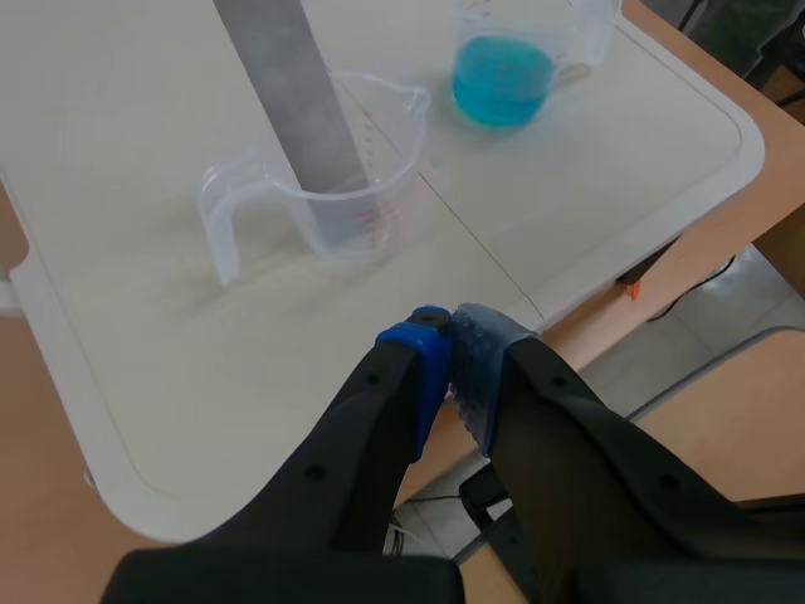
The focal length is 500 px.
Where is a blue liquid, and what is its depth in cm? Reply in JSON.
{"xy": [501, 74], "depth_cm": 34.4}
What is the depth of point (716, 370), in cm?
52.9
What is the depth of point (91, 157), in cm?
35.7
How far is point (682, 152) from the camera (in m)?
0.384
